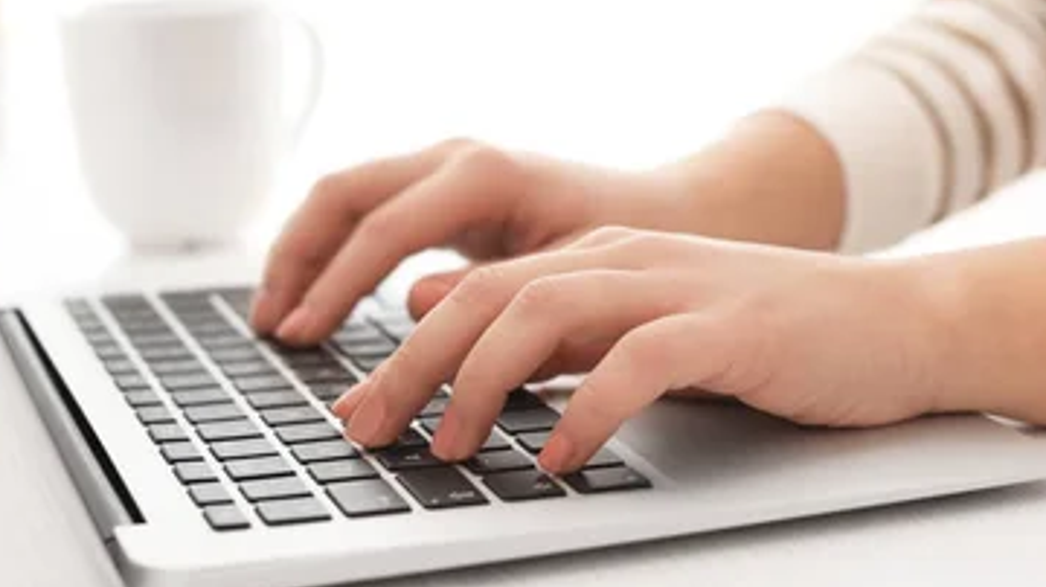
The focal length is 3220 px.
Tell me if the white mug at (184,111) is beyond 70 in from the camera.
No.
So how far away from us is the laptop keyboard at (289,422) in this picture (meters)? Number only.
0.861
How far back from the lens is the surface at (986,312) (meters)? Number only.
0.886
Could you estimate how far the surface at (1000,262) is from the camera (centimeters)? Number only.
90.4
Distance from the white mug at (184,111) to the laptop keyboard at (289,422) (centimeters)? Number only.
31.3
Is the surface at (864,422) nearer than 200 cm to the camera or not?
Yes.
